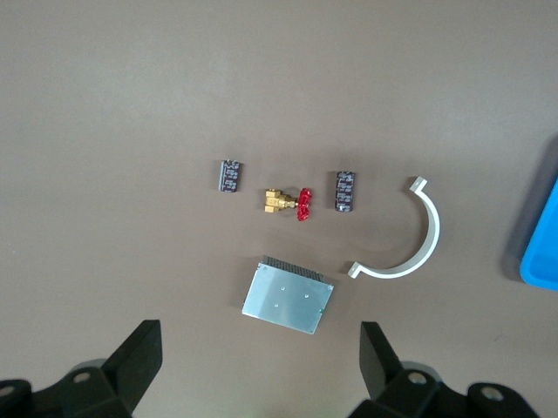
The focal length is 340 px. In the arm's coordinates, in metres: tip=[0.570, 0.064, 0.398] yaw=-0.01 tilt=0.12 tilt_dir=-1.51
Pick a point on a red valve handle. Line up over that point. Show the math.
Red valve handle: at (302, 212)
Where the gripper would land: (273, 201)
Offset right in the image ≈ 0.045 m
Offset up in the image ≈ -0.016 m
Image right, in the arm's axes = (cos(yaw), sin(yaw)) = (cos(-0.01), sin(-0.01)) = (1.000, -0.010)
Image up, in the arm's axes = (-sin(yaw), cos(yaw)) = (0.010, 1.000)
Move = offset right · image right + offset up · image up = 0.045 · (1.000, -0.010) + (-0.016) · (0.010, 1.000) = (0.045, -0.016) m
Goal = tip + move = (0.570, 0.064) + (0.045, -0.016) = (0.615, 0.048) m
Length of the move = √(0.045² + (-0.016)²) = 0.048 m
Lined up already (within 0.02 m)? 0.048 ≥ 0.02, so no
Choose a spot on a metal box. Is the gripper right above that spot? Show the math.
Metal box: at (289, 295)
Where the gripper would land: (273, 201)
Offset right in the image ≈ 0.024 m
Offset up in the image ≈ -0.158 m
Image right, in the arm's axes = (cos(yaw), sin(yaw)) = (cos(-0.01), sin(-0.01)) = (1.000, -0.010)
Image up, in the arm's axes = (-sin(yaw), cos(yaw)) = (0.010, 1.000)
Move = offset right · image right + offset up · image up = 0.024 · (1.000, -0.010) + (-0.158) · (0.010, 1.000) = (0.022, -0.158) m
Goal = tip + move = (0.570, 0.064) + (0.022, -0.158) = (0.592, -0.094) m
Length of the move = √(0.022² + (-0.158)²) = 0.160 m
Lined up (within 0.02 m)? 0.160 ≥ 0.02, so no
